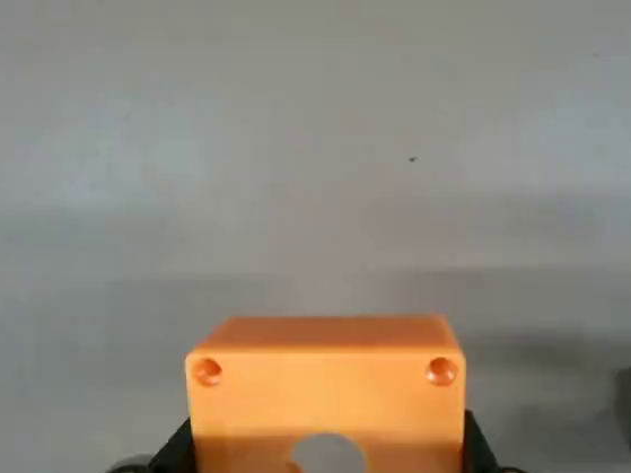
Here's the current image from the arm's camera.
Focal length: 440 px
Operator: how much to move the arm left or right and up or down so it lines up with the orange box seen at (x=378, y=380)
Use a full sentence.
Robot: The sideways and vertical offset from the gripper's axis to the orange box seen at (x=378, y=380) is 14 millimetres right and 28 millimetres up.
